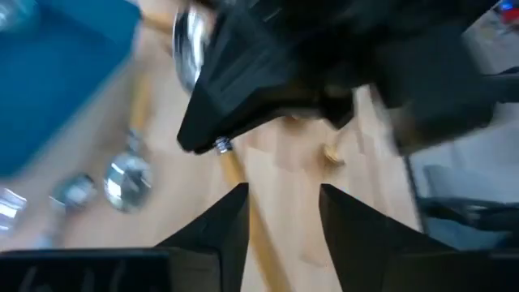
Measured only along the gripper's pointing direction, how far away from the fingertips is the silver spoon seen at column 75, row 193?

0.132 m

gripper has to go left to reach the silver spoon seen at column 75, row 193? True or false?

true

